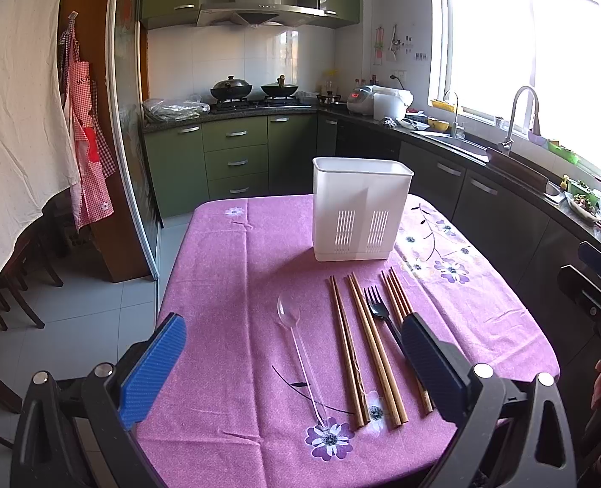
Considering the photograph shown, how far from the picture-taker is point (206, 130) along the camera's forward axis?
1.584m

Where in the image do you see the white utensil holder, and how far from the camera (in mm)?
(359, 212), 376 mm

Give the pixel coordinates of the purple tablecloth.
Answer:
[232,263]

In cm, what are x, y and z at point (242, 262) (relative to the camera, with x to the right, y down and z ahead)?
(-9.7, 3.0, 42.4)

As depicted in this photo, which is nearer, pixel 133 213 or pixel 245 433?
pixel 245 433

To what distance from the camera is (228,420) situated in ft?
0.699

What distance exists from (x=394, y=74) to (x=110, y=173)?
2.032 meters

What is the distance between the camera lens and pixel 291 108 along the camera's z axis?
68.35 inches

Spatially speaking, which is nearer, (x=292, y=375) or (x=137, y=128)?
(x=292, y=375)

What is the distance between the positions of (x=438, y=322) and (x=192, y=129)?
1.758 meters

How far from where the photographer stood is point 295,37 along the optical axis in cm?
186.2

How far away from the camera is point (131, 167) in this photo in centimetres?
116.2

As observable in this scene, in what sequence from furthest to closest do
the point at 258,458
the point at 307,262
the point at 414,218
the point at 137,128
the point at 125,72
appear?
the point at 137,128 → the point at 125,72 → the point at 414,218 → the point at 307,262 → the point at 258,458

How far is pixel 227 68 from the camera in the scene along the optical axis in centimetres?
179.1

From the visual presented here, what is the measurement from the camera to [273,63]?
1932 millimetres

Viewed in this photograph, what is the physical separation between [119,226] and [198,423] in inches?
49.93

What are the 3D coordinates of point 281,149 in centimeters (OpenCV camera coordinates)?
(-14.5, -71.7, 188.6)

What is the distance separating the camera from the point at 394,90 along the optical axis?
1.271m

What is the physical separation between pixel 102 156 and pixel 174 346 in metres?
1.246
